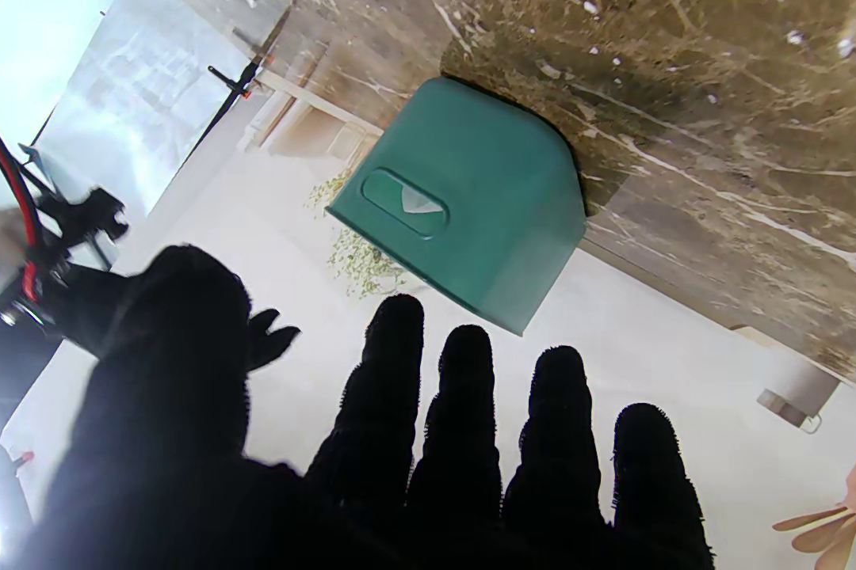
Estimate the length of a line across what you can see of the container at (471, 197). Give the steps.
Real size ≈ 14.3 cm
Edges: (419, 278), (531, 114)
Apparent size = √((531 - 419)² + (278 - 114)²) = 199 px
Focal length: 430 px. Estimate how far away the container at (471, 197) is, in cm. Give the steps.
Distance from the camera = focal length · real size / apparent size = 430 · 14.3 / 199 = 30.9 cm
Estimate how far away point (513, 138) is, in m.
0.309
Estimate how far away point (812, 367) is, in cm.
48.7
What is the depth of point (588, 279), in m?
0.632
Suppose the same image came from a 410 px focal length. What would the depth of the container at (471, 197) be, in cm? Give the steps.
Distance from the camera = focal length · real size / apparent size = 410 · 14.3 / 199 = 29.5 cm
